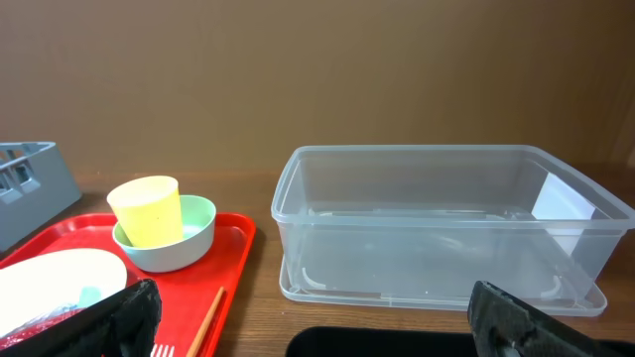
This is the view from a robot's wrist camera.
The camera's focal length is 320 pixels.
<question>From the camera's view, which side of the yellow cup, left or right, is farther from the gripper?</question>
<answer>Left.</answer>
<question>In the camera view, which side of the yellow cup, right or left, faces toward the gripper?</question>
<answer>Right.</answer>
